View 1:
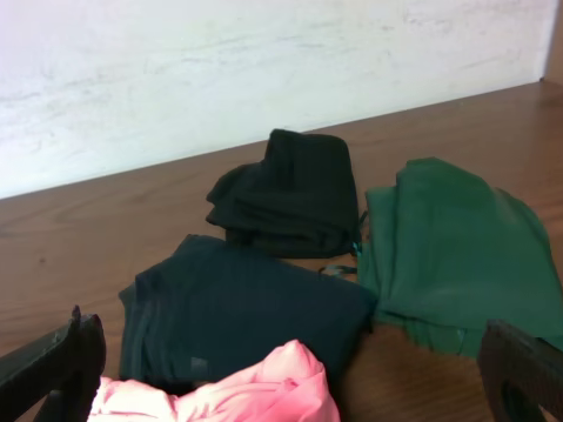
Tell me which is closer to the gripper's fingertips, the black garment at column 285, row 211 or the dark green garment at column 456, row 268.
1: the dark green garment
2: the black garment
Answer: 1
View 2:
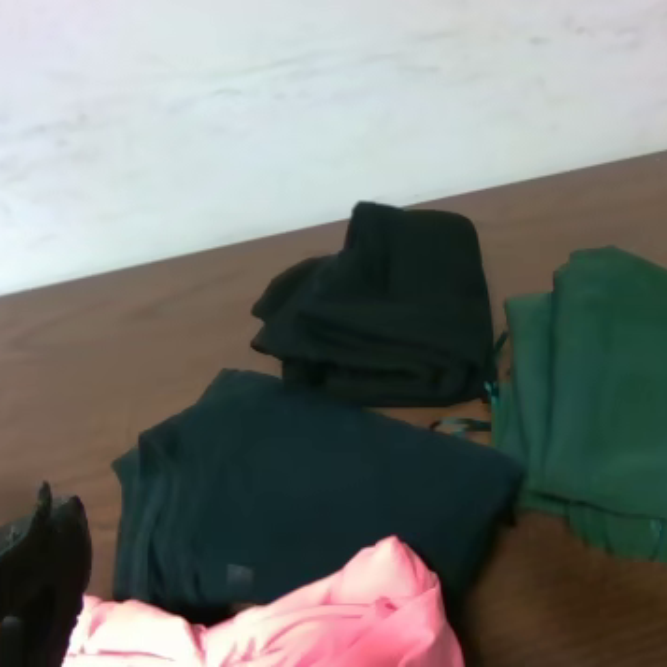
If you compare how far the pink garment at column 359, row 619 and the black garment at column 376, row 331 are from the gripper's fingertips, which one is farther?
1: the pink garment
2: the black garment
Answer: 2
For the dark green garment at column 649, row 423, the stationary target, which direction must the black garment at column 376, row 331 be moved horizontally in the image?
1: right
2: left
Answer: 1
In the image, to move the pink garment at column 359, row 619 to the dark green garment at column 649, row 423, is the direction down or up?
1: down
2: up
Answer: 2
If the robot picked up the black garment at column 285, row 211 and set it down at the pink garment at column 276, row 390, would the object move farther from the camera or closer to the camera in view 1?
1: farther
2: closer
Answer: 2
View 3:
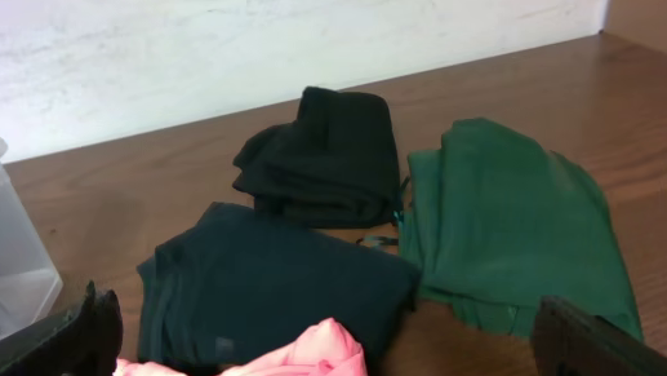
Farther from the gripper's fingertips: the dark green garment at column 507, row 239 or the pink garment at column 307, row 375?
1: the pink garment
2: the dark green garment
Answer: 2
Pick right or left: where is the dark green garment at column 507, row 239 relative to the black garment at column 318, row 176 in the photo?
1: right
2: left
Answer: 1
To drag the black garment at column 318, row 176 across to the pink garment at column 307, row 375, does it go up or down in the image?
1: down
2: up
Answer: 1
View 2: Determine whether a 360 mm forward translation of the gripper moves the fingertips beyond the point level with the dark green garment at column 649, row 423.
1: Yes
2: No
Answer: 1
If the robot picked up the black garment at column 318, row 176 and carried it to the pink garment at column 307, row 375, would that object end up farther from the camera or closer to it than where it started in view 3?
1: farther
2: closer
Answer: 2
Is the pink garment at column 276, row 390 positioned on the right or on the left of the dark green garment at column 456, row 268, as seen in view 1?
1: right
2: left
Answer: 2
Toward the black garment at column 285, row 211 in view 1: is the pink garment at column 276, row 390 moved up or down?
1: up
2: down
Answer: 1
